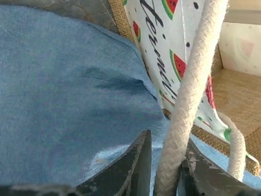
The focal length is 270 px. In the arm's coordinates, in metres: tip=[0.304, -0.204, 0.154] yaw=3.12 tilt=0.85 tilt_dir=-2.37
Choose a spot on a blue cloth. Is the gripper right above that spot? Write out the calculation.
Blue cloth: pixel (25, 86)
Where the gripper would land: (77, 88)
Error right in the image ~ -0.040 m
Error up in the image ~ 0.006 m
Image right, in the arm's axes = (cos(yaw), sin(yaw)) = (cos(3.12), sin(3.12)) = (-1.000, 0.022)
Image up, in the arm's axes = (-sin(yaw), cos(yaw)) = (-0.022, -1.000)
Move = error right * image right + error up * image up = -0.040 * (-1.000, 0.022) + 0.006 * (-0.022, -1.000) = (0.040, -0.007) m
Target = tip + move = (0.304, -0.204) + (0.040, -0.007) = (0.344, -0.211) m
Distance to move = sqrt(0.040**2 + (-0.007)**2) = 0.041 m
Lined up (within 0.02 m)? 0.041 >= 0.02, so no
